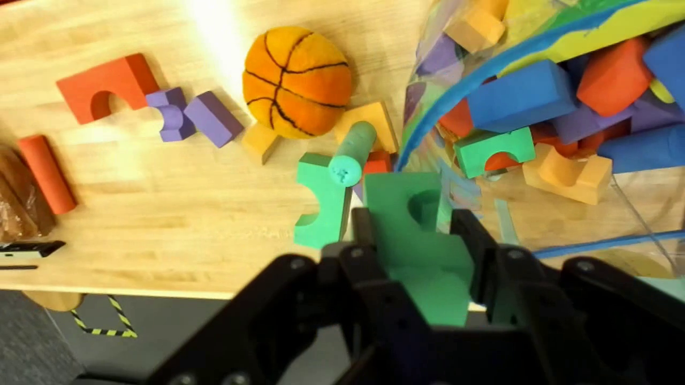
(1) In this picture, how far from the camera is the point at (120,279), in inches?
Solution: about 34 inches
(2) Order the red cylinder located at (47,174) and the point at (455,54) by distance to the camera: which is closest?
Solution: the point at (455,54)
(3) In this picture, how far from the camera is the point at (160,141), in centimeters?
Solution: about 66 centimeters
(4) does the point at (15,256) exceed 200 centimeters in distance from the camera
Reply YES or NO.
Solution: NO
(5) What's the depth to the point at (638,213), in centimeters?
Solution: about 53 centimeters
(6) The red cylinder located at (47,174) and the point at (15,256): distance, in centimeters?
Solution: about 27 centimeters
